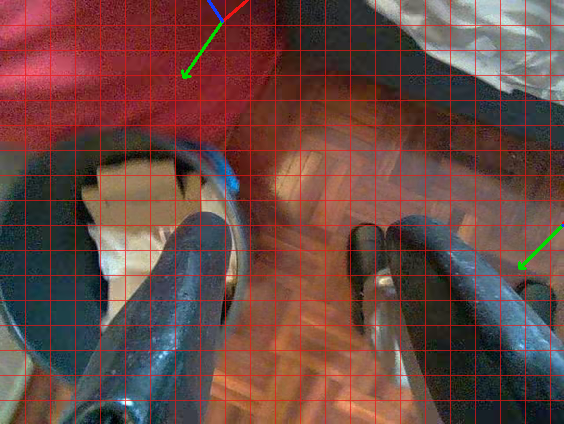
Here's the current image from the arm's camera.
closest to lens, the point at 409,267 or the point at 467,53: The point at 409,267
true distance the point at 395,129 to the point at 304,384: 49.4 cm
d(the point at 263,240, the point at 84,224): 29.4 cm
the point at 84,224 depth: 49.4 cm
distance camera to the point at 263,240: 65.8 cm
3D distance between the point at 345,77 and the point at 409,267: 61.4 cm
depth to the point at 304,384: 65.3 cm
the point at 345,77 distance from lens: 64.0 cm
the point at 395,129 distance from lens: 63.2 cm
